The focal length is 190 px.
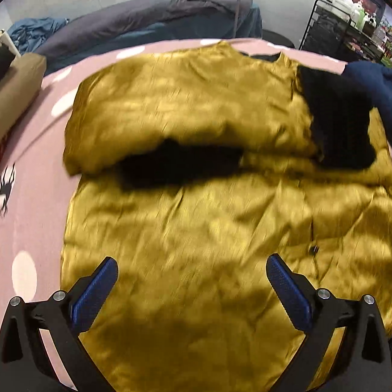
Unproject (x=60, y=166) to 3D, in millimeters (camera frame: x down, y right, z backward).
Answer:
(-44, -194, -211)

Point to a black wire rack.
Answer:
[344, 30]

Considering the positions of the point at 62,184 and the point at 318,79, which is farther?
the point at 62,184

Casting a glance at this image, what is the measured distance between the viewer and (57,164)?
0.695 ft

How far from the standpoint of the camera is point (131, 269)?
0.494ft

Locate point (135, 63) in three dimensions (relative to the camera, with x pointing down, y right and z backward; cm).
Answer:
(-15.8, -7.1, -16.9)

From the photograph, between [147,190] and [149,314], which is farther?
[147,190]

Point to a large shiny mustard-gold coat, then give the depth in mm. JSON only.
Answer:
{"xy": [193, 196], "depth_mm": 174}

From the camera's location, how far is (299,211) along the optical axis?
6.52 inches

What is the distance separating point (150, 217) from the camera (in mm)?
168

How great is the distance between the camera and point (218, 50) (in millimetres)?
240

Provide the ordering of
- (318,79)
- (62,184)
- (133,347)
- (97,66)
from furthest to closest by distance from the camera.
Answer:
(97,66) → (62,184) → (318,79) → (133,347)

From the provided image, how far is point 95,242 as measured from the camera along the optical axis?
6.19 inches

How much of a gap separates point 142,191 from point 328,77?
10.46 inches

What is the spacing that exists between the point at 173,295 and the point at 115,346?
82 millimetres

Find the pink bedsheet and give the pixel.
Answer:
[33, 210]

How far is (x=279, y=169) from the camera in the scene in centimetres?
17.8

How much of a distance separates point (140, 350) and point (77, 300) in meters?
0.112

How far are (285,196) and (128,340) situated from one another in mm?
208

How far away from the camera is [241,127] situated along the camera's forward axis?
15.6cm
